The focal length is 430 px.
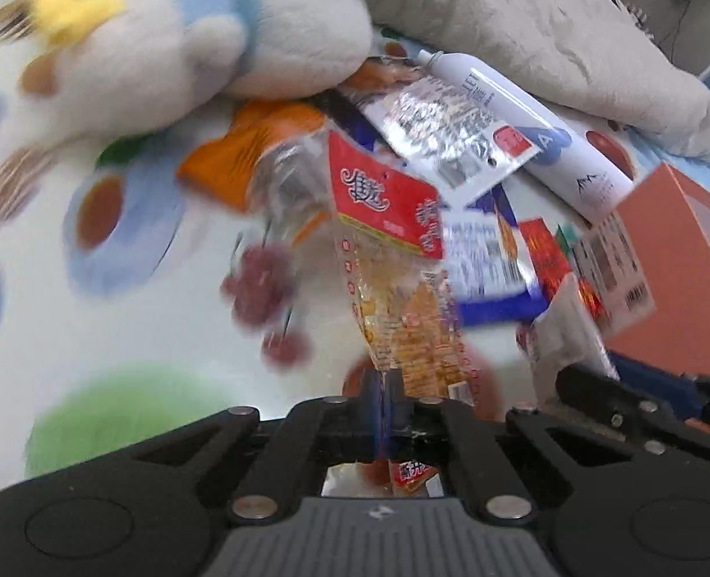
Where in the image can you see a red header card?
[391, 234]

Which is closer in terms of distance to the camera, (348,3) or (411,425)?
(411,425)

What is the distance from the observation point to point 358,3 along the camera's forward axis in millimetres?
252

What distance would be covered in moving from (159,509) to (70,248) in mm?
187

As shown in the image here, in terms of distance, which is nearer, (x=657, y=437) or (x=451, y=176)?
(x=657, y=437)

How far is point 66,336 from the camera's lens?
0.171 meters

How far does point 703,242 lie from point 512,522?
0.851ft

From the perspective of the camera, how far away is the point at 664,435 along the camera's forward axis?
102 mm

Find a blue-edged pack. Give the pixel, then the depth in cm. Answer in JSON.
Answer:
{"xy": [487, 269], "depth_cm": 26.9}

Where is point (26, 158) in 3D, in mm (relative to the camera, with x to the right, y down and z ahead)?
(-205, -77, 200)

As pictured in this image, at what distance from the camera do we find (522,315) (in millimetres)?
270

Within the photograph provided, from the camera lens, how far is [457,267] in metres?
0.263

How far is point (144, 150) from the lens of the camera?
0.235 meters

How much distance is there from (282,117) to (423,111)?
108 mm

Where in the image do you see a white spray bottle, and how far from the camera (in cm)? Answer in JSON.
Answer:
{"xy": [533, 131], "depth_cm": 32.4}

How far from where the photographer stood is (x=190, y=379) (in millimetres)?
186

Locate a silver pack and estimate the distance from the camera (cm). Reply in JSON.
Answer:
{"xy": [441, 125], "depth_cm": 29.4}

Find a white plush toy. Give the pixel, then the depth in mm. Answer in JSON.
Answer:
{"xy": [199, 43], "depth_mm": 184}

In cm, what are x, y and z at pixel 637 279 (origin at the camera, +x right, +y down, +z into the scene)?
(20.3, -0.6, 26.4)

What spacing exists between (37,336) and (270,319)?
4.78 inches

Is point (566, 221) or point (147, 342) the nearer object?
point (147, 342)

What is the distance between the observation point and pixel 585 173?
325 mm
